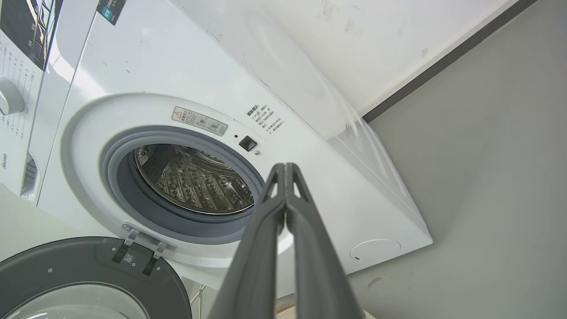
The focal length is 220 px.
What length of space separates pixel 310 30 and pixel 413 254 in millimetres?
757

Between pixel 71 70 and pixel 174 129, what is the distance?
0.491 feet

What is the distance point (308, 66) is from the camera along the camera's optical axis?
0.633m

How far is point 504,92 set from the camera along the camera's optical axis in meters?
0.583

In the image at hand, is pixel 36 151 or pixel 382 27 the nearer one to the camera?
pixel 36 151

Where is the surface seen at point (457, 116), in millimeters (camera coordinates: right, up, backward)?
(539, 126, -660)

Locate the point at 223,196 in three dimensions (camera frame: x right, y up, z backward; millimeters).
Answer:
(-220, -147, -829)

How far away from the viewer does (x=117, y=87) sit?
29.5cm

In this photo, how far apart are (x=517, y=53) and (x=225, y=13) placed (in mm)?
841

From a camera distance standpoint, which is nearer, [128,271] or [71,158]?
[71,158]

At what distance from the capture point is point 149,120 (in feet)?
1.131

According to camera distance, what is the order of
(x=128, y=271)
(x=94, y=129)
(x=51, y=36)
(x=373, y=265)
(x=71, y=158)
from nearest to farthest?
1. (x=51, y=36)
2. (x=94, y=129)
3. (x=71, y=158)
4. (x=128, y=271)
5. (x=373, y=265)

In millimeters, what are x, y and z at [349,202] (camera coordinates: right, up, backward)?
(126, -85, -412)

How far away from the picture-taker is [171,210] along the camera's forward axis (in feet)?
1.914

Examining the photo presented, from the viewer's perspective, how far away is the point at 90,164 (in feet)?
1.357

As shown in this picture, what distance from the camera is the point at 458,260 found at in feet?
1.491

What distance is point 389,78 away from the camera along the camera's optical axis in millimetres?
847

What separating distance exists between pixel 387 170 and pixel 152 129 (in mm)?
552

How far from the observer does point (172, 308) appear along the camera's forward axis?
1.733 ft

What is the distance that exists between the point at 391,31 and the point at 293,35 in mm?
342

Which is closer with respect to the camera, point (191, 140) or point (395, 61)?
point (191, 140)

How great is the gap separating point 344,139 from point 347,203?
122mm

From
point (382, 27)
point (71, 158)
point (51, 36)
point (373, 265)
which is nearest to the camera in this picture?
point (51, 36)
